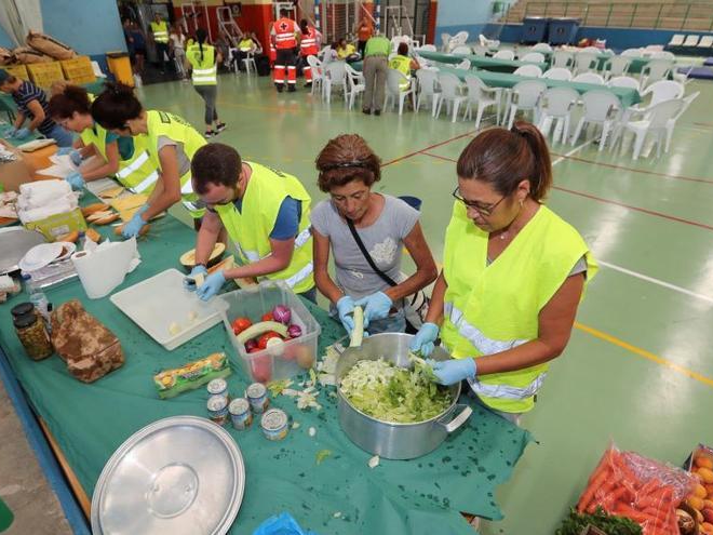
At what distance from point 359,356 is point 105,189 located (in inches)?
125

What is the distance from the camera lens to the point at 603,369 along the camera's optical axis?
10.5ft

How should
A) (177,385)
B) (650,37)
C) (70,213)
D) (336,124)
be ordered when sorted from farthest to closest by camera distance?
(650,37) > (336,124) > (70,213) > (177,385)

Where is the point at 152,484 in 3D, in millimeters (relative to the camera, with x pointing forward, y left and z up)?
(1316, 671, -714)

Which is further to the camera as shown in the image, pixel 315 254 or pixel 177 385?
pixel 315 254

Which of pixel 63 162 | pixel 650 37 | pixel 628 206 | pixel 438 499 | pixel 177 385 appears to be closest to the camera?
pixel 438 499

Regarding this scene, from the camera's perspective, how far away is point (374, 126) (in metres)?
9.01

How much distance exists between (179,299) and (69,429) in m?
0.82

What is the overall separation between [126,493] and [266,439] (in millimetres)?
474

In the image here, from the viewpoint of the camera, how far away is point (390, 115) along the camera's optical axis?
9935 millimetres

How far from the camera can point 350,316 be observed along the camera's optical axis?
1969 mm

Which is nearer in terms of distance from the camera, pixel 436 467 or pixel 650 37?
pixel 436 467

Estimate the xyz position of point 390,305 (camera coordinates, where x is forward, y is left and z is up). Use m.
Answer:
(2.05, -0.16, -0.19)

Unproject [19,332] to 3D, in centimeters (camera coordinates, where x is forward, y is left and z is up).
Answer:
(175, 150, -29)

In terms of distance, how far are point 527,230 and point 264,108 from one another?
33.5 feet

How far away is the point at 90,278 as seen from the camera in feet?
7.09

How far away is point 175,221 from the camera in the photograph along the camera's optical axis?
3105mm

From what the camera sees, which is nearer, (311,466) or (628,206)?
(311,466)

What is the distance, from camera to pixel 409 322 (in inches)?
97.1

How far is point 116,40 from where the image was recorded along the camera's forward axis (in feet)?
37.9

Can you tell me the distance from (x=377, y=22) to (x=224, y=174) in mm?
18069

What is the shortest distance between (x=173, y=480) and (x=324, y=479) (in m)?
0.50

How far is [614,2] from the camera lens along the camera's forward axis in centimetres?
2015
